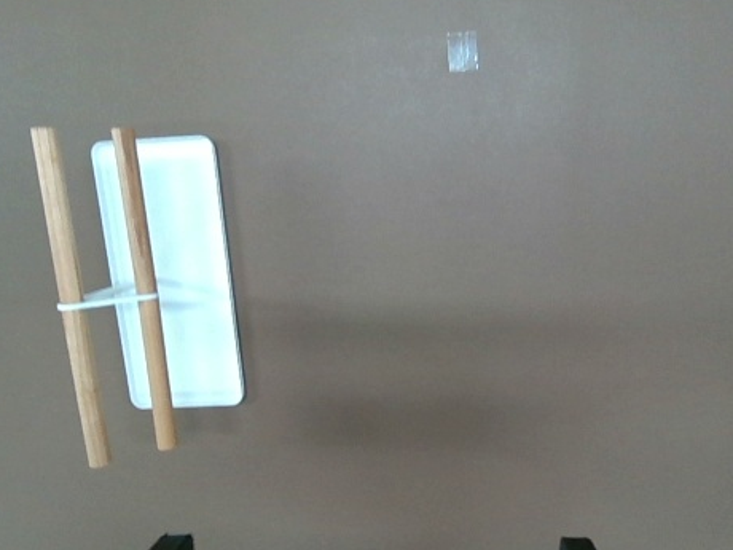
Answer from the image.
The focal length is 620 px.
Find a white tray and give the pixel. Return JSON.
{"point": [187, 268]}
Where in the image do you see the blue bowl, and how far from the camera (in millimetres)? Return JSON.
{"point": null, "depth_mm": null}
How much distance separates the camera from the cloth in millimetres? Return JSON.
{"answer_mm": null}
